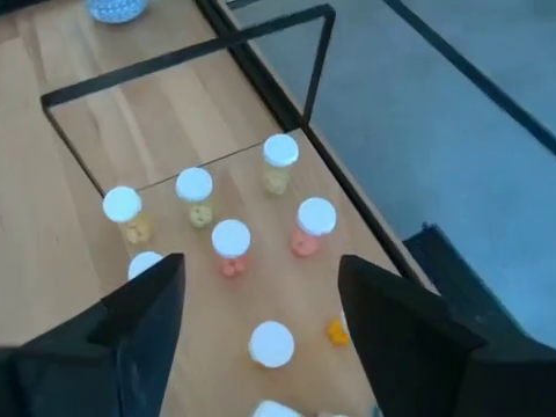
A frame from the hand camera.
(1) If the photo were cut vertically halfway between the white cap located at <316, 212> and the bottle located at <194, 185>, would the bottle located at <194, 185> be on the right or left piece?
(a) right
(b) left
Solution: (b)
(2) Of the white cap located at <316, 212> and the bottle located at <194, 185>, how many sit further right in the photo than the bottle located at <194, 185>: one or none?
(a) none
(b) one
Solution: (b)
